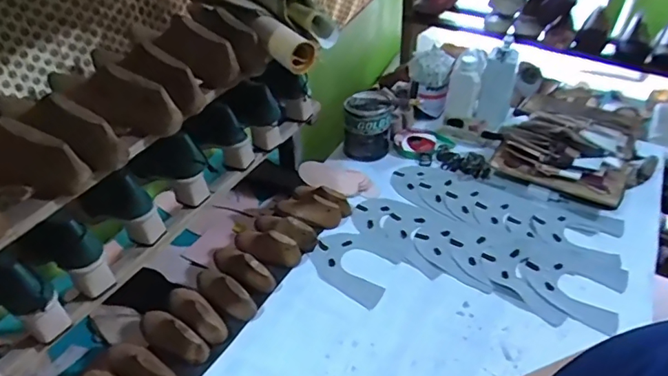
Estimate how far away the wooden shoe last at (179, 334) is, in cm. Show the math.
Opposite edges: (140, 320), (209, 352)
Actual size: about 11.9 cm
Apparent size = sqrt((209 - 140)^2 + (352 - 320)^2) = 76 px
Focal length: about 500 px
Depth = focal length * actual size / apparent size = 500 * 11.9 / 76 = 78.3 cm
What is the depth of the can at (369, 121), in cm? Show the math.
Opposite edges: (368, 90), (368, 161)
Actual size: about 16.6 cm
Apparent size = 161 - 90 = 71 px
Depth = focal length * actual size / apparent size = 500 * 16.6 / 71 = 116.9 cm
